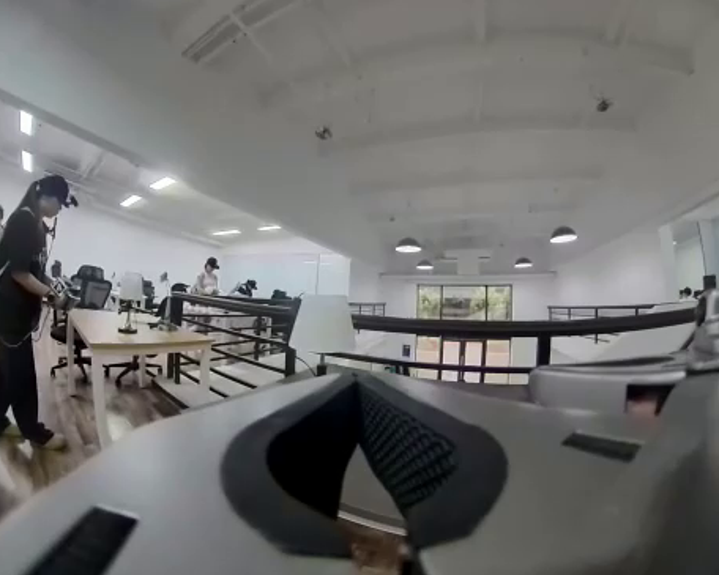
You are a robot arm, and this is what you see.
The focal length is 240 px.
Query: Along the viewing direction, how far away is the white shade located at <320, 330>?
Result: 0.742 m
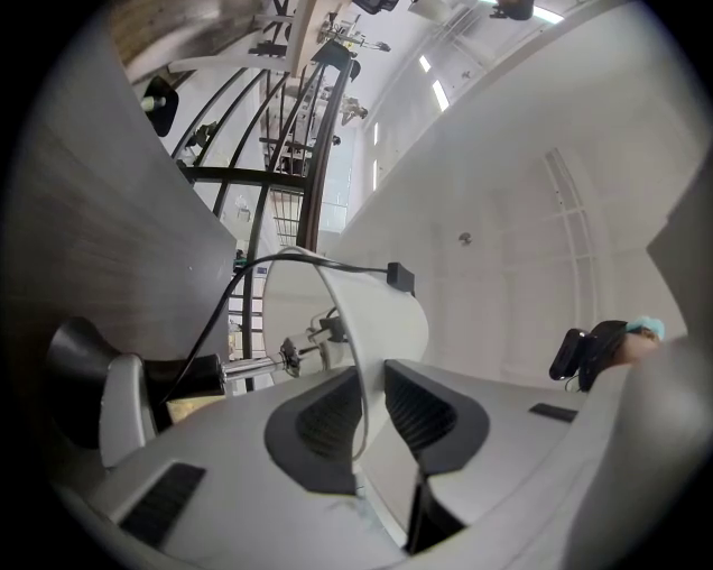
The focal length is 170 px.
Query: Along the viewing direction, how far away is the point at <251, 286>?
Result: 0.560 m
